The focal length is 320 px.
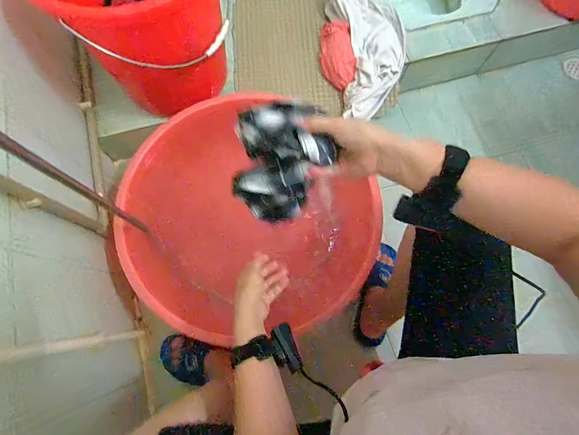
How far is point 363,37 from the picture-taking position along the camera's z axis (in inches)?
33.97

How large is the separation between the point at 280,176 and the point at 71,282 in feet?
1.526

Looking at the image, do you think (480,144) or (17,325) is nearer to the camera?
(17,325)

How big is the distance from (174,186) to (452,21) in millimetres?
924

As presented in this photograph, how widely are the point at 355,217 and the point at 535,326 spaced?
36.8 cm

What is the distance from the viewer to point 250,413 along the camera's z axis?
400 mm

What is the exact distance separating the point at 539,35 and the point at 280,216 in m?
1.236

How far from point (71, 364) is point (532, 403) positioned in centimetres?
63.9

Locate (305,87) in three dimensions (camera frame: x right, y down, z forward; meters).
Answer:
(0.044, -0.354, 0.870)

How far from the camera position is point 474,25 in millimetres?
923

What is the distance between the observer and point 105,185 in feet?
2.592

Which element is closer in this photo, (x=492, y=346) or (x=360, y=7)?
(x=492, y=346)

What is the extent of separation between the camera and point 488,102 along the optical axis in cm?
99.5

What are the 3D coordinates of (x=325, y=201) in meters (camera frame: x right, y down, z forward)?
(0.079, -0.035, 0.698)

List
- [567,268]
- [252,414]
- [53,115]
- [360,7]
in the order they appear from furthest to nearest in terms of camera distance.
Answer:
[360,7], [53,115], [252,414], [567,268]

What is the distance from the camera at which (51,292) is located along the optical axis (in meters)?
0.536

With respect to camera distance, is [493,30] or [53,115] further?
[493,30]

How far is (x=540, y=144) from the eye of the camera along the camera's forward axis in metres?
0.932

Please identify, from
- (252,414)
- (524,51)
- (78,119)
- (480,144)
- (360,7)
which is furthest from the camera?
(524,51)

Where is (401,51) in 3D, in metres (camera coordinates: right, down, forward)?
(0.301, -0.445, 0.857)

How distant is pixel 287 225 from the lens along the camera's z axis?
2.288ft

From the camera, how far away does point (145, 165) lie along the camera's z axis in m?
0.713

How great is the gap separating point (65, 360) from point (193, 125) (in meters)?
0.511
